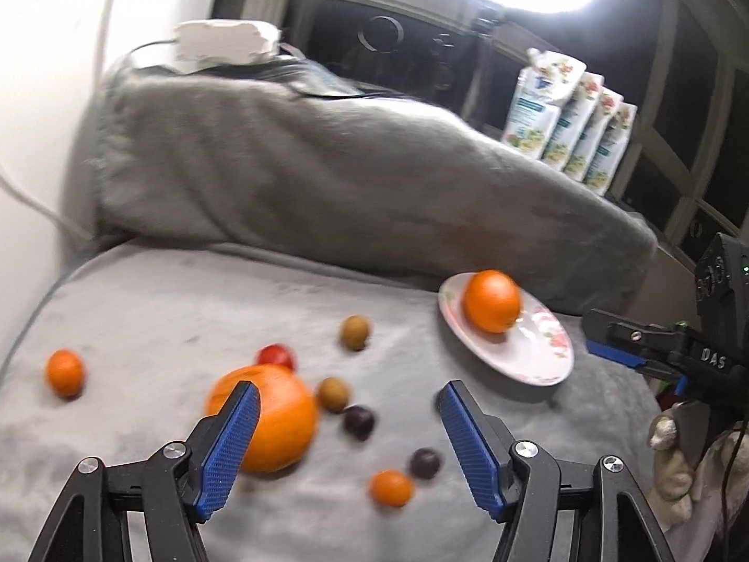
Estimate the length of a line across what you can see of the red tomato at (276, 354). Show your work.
Physical span ≈ 2.8 cm
Endpoints: (259, 351), (294, 359)
Span in pixels = √((294 - 259)² + (359 - 351)²) = 36 px
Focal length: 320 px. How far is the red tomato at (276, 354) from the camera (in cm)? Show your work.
Depth = focal length × physical span / span in pixels = 320 × 2.8 / 36 = 24.9 cm
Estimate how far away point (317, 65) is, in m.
0.263
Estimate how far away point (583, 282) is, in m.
0.411
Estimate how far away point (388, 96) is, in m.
0.298
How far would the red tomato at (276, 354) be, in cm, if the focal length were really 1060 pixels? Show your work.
Depth = focal length × physical span / span in pixels = 1060 × 2.8 / 36 = 82.4 cm
